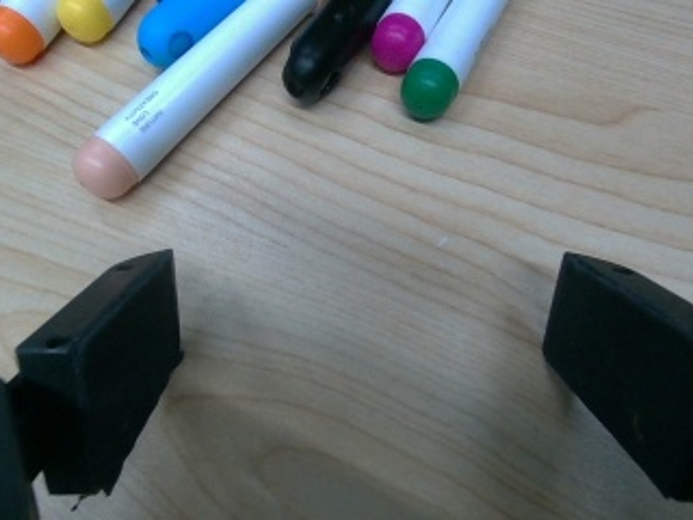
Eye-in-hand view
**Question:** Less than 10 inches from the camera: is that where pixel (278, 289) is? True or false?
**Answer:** true

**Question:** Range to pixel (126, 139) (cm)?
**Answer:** Roughly 11.0 centimetres from the viewpoint.

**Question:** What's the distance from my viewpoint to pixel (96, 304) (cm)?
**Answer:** It's about 6.5 centimetres away.

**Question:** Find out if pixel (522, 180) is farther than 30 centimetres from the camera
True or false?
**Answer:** false

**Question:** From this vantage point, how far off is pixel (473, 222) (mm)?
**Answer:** 120 millimetres from the camera.

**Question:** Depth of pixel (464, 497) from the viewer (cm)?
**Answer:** 9.2 centimetres.

